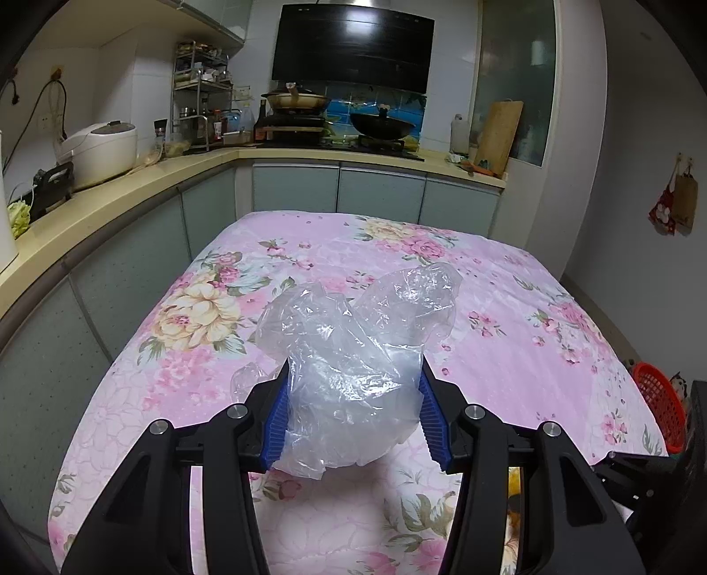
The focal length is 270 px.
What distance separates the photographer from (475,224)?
3.813 feet

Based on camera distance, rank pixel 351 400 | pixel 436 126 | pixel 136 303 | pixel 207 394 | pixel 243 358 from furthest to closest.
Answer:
1. pixel 436 126
2. pixel 136 303
3. pixel 243 358
4. pixel 207 394
5. pixel 351 400

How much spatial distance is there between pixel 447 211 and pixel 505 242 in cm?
30.1

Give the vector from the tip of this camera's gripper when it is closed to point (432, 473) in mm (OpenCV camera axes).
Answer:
(57, 93, 28)

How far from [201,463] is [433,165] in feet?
3.865

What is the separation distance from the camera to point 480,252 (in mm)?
487

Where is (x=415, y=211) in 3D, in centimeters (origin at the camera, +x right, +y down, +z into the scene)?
(27.0, -35.9, 112.6)

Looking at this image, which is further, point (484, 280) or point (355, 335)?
point (484, 280)

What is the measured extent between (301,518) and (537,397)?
0.792ft

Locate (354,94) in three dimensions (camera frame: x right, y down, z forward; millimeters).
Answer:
(8, -1143, 1261)

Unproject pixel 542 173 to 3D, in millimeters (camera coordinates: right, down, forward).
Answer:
(723, -460, 782)

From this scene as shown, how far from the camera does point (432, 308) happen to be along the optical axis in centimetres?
10.9

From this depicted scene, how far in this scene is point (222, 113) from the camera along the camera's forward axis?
3.666 feet

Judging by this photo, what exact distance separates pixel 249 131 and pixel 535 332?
1542 mm

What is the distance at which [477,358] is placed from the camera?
10.23 inches

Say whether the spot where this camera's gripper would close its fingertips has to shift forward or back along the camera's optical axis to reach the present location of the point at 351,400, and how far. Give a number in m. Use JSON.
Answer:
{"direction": "back", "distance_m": 0.041}

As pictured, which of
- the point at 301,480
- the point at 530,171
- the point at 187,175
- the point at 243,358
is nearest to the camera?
the point at 301,480

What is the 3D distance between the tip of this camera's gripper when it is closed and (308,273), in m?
0.237

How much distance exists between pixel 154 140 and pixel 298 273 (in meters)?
1.015

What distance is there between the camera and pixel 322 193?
1.069 m

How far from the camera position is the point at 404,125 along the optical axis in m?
1.088

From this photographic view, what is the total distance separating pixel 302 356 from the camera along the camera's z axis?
0.303 feet

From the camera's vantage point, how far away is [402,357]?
100mm

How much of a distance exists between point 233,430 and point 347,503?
12.3 cm

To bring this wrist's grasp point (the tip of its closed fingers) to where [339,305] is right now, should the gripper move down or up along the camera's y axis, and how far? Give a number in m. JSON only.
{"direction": "up", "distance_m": 0.030}

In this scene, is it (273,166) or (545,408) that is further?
(273,166)
